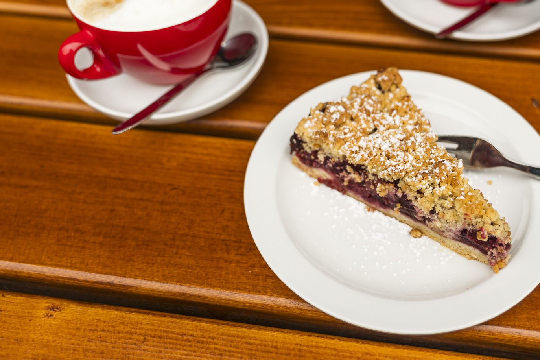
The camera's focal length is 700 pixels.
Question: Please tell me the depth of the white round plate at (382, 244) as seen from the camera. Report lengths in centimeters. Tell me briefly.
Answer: Close to 39.7 centimeters.

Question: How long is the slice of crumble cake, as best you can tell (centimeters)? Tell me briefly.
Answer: 14.5 centimeters or so.

